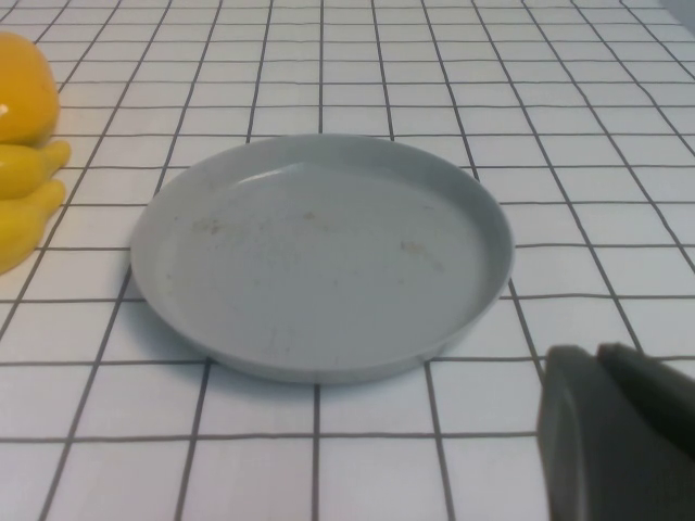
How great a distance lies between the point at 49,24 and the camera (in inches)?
23.70

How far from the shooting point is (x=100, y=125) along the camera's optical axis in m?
0.465

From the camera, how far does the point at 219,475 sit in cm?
25.7

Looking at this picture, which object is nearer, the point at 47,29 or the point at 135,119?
the point at 135,119

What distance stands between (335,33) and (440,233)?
304 millimetres

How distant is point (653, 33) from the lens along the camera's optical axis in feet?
1.983

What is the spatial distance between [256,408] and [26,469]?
3.59 inches

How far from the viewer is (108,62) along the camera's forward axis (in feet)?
1.778

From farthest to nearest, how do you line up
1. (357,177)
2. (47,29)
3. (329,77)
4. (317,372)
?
(47,29), (329,77), (357,177), (317,372)

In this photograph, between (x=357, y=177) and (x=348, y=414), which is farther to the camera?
(x=357, y=177)

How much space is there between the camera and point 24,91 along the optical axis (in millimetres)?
406

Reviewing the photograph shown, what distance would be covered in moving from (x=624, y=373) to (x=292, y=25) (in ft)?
1.860

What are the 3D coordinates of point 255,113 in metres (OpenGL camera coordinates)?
(-0.065, 0.118, -0.481)

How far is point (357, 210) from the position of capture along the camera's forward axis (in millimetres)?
388

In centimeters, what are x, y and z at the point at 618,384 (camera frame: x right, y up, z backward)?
(4.1, -1.7, -10.0)

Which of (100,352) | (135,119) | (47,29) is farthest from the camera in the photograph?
(47,29)

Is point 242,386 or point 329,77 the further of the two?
point 329,77

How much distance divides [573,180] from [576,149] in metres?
0.041

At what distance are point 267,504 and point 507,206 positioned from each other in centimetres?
23.3

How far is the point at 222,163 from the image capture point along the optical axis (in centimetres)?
40.0

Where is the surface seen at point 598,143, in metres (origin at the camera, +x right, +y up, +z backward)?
(0.173, 0.090, -0.454)

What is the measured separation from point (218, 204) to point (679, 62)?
0.415m

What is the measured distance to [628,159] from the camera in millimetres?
440
